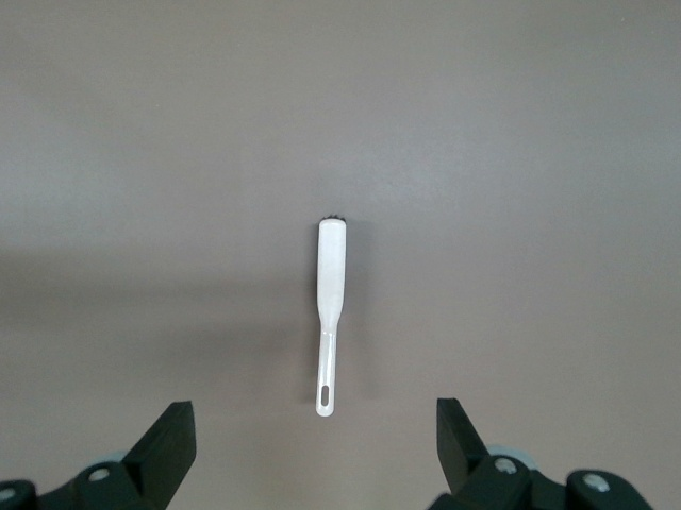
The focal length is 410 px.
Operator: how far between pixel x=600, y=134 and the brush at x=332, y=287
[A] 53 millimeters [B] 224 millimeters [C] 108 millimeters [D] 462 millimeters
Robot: [D]
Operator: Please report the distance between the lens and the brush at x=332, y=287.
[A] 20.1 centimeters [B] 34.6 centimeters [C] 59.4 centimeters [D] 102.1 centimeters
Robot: [C]
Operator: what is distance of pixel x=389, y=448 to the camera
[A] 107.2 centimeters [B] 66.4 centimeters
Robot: [B]
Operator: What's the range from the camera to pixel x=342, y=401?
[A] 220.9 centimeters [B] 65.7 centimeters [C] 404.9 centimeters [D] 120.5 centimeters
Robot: [B]
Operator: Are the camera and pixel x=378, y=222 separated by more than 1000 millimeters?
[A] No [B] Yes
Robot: [A]
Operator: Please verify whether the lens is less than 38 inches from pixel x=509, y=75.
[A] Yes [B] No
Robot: [A]
